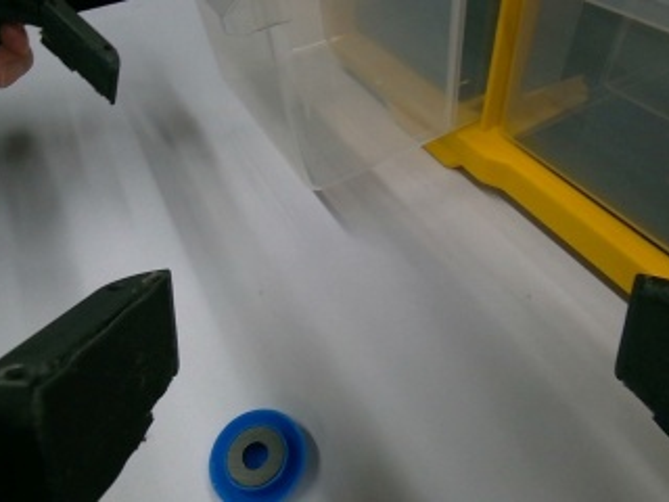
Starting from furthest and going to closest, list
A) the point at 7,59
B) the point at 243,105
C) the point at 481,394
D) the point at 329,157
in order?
the point at 243,105
the point at 7,59
the point at 329,157
the point at 481,394

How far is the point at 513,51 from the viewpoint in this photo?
17.1cm

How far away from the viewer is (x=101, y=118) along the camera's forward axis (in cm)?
28.7

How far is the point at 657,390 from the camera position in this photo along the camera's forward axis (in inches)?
3.01

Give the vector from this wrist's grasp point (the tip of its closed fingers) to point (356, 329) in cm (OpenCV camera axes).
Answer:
(-0.4, 2.3, 5.9)

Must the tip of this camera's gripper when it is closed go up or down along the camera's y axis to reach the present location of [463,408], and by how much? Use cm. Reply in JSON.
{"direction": "down", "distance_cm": 4.5}

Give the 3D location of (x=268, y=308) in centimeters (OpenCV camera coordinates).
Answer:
(-2.6, 2.3, 18.2)

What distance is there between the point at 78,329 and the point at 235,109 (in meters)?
0.23

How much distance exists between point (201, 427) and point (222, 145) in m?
0.16

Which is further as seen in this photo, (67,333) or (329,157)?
(329,157)

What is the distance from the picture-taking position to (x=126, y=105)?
0.964 ft

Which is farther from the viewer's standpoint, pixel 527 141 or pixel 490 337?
pixel 527 141

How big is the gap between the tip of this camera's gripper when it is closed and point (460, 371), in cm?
6.4

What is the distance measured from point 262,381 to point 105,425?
100 millimetres

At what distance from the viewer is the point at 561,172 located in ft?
0.58

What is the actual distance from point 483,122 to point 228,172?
0.13 m

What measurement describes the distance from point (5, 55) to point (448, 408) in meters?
0.23

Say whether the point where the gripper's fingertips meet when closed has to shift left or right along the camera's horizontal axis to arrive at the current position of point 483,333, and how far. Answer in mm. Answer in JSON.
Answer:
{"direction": "right", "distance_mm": 42}

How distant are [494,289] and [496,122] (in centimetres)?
7.6

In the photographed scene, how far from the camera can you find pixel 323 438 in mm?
147

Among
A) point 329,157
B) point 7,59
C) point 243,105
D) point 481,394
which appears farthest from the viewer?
point 243,105

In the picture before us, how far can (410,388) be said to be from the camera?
0.506 ft

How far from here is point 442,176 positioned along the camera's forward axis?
220 mm

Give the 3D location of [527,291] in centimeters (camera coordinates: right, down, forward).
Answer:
(7.5, 1.6, 17.3)

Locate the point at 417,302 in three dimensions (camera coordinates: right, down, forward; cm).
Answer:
(3.2, 2.0, 17.6)

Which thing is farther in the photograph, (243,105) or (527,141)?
(243,105)

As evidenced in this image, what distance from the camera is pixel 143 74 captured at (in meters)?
0.32
